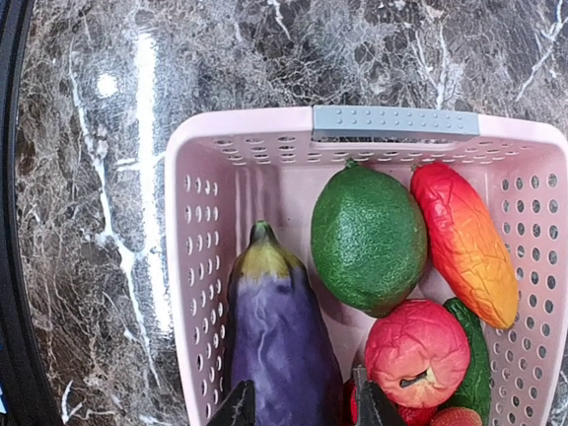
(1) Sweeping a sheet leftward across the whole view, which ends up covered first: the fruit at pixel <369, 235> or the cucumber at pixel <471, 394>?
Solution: the cucumber
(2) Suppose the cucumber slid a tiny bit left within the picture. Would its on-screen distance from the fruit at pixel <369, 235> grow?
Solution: no
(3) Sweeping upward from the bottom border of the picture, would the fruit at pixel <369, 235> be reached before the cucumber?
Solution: no
